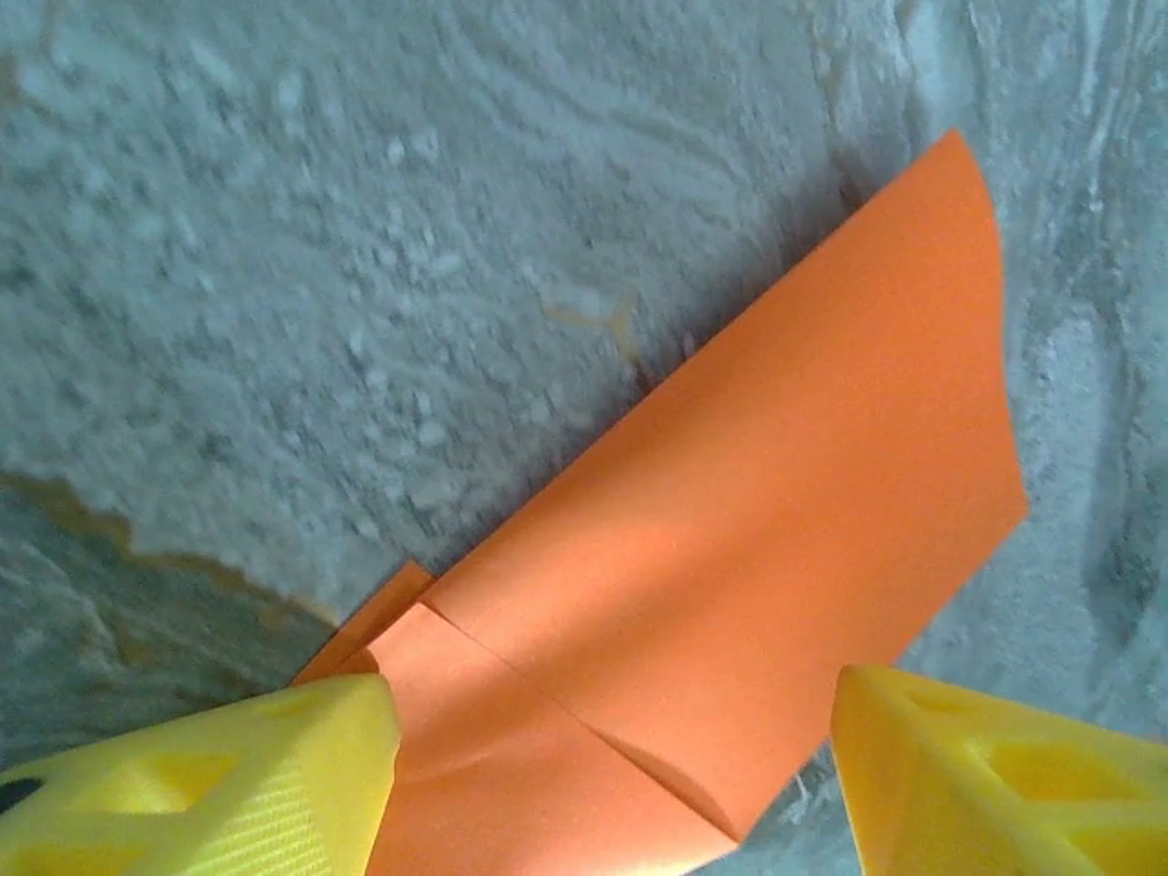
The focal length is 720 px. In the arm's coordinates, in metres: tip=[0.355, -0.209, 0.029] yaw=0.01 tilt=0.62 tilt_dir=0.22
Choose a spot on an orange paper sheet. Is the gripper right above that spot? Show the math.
Orange paper sheet: pixel (614, 679)
Where the gripper would land: (552, 659)
Gap right in the picture: about 0.011 m
Gap up in the picture: about -0.008 m
Picture right, in the arm's axes = (cos(yaw), sin(yaw)) = (cos(0.01), sin(0.01)) = (1.000, 0.010)
Picture up, in the arm's axes = (-sin(yaw), cos(yaw)) = (-0.010, 1.000)
Move = gap right * picture right + gap up * picture up = 0.011 * (1.000, 0.010) + (-0.008) * (-0.010, 1.000) = (0.011, -0.008) m
Goal = tip + move = (0.355, -0.209) + (0.011, -0.008) = (0.366, -0.217) m
Length of the move = sqrt(0.011^2 + (-0.008)^2) = 0.014 m
Lined up (within 0.02 m)? 0.014 < 0.02, so yes
